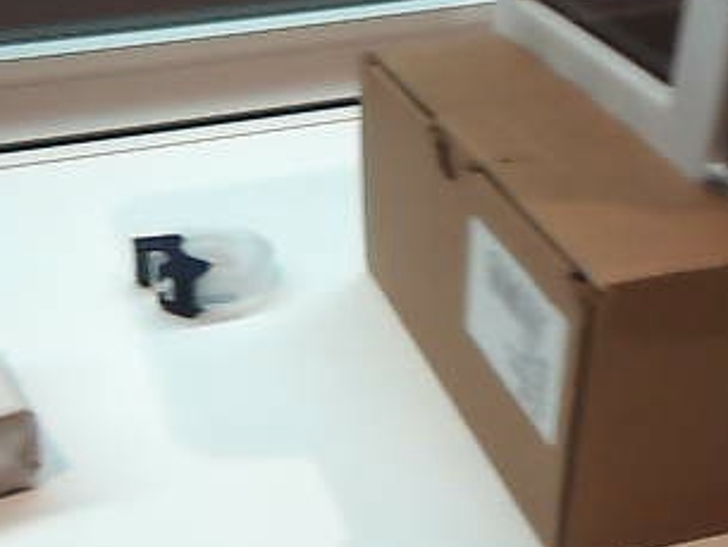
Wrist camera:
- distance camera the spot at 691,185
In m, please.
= 0.297
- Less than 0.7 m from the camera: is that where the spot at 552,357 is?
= yes
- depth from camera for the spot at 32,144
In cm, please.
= 54.6
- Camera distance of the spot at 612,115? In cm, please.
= 33.6
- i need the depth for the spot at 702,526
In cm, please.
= 30.7
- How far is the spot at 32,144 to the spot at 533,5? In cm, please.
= 28.1
